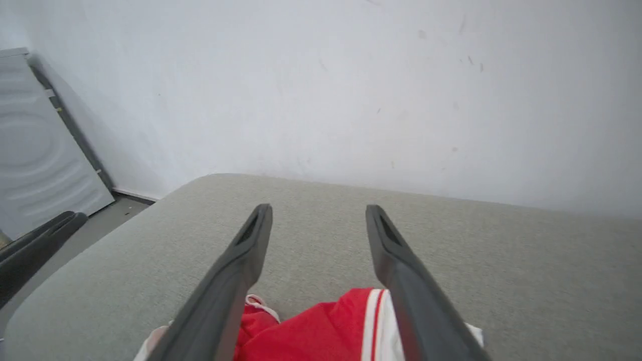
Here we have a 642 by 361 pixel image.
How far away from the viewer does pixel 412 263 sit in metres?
0.078

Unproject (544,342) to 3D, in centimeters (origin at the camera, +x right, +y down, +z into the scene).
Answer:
(19.6, 14.2, 20.3)

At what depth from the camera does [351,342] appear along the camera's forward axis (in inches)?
8.58

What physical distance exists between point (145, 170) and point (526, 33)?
4.773 feet

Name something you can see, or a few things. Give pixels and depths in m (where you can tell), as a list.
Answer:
- red cloth (321, 331): 0.224 m
- grey panel (29, 150)

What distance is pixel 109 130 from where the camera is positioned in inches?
46.00

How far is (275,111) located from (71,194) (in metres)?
1.446

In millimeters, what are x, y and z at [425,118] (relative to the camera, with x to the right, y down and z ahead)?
(209, -119, 488)

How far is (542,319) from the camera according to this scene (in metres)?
0.219

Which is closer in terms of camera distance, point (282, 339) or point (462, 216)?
point (282, 339)

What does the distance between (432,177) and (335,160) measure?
234mm

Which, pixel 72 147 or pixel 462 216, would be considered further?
pixel 72 147

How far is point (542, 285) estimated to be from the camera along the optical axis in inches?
9.75

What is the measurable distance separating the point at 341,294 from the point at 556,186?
0.460 metres

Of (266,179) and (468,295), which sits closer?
(468,295)

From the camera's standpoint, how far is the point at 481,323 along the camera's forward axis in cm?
22.6

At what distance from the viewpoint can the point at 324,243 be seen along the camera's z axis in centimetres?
34.6

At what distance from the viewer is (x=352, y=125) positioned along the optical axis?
22.42 inches
